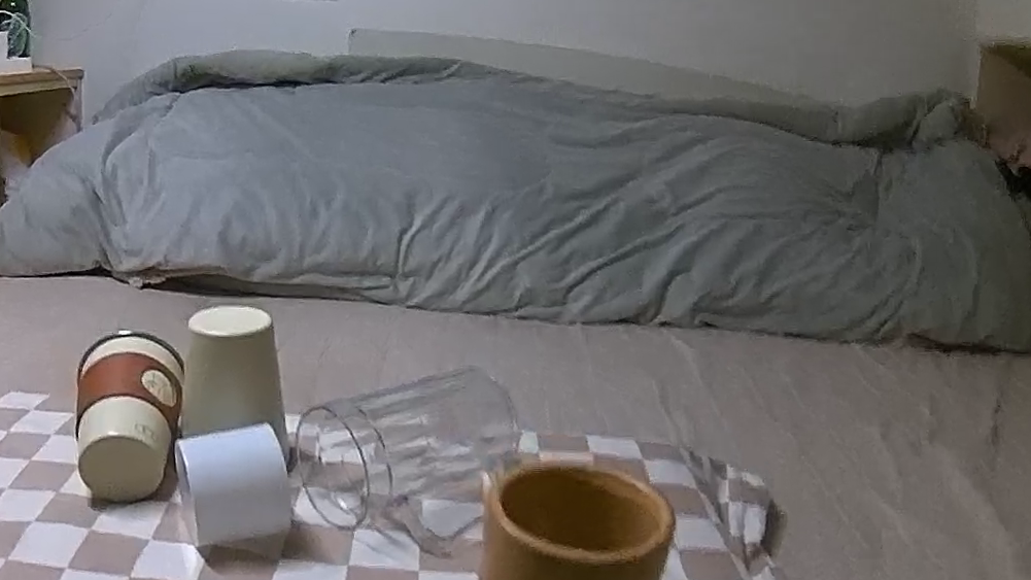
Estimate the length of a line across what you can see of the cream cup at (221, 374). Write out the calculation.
True size ≈ 6.3 cm
Edges: (184, 373), (280, 378)
Size in the image = sqrt((280 - 184)^2 + (378 - 373)^2) = 96 px
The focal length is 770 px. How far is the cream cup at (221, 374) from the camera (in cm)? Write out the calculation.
Distance = focal length * true size / size in the image = 770 * 6.3 / 96 = 50.5 cm
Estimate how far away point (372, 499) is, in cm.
43.7
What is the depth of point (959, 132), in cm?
125.8
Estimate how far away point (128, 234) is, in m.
1.077
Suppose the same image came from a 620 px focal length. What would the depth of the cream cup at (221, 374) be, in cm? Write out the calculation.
Distance = focal length * true size / size in the image = 620 * 6.3 / 96 = 40.7 cm
